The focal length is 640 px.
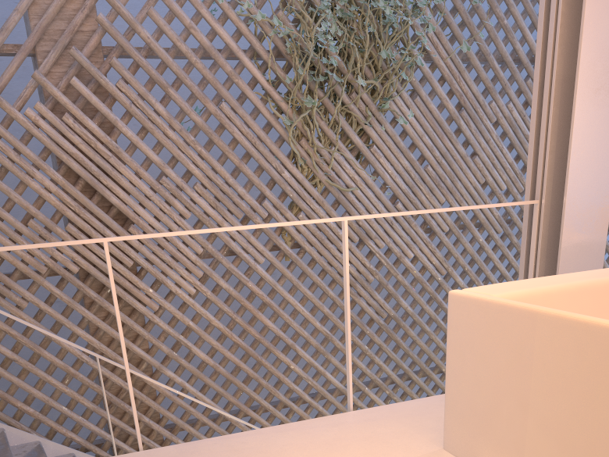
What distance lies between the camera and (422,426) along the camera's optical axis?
60.0 inches

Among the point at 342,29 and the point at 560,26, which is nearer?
the point at 560,26

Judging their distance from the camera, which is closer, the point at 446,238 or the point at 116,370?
the point at 116,370

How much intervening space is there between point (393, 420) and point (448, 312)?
0.38 m

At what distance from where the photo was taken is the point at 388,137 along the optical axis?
3394 millimetres

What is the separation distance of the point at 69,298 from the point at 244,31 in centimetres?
129

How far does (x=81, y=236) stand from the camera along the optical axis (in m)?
2.72

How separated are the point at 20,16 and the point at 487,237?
8.00 ft

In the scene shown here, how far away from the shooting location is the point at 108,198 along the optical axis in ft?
9.12

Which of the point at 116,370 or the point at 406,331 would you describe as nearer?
the point at 116,370

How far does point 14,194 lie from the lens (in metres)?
2.62

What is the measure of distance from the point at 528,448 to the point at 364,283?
2.25m

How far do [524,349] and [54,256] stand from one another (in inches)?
81.5

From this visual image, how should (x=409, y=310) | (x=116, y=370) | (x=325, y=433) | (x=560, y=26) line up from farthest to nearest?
(x=409, y=310)
(x=116, y=370)
(x=560, y=26)
(x=325, y=433)

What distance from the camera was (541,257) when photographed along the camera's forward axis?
1.85 m

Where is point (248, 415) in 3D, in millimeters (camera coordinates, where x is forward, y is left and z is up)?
(3077, 275, -876)

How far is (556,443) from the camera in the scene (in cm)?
105

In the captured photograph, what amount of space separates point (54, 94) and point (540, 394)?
2.21 m

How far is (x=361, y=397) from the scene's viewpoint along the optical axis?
3456 mm

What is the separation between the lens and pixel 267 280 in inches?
123

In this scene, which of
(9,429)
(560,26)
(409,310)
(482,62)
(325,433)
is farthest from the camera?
(482,62)

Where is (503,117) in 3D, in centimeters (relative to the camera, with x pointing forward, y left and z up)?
(372, -101, 52)

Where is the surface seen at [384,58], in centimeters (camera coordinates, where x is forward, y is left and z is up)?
(344, -37, 72)
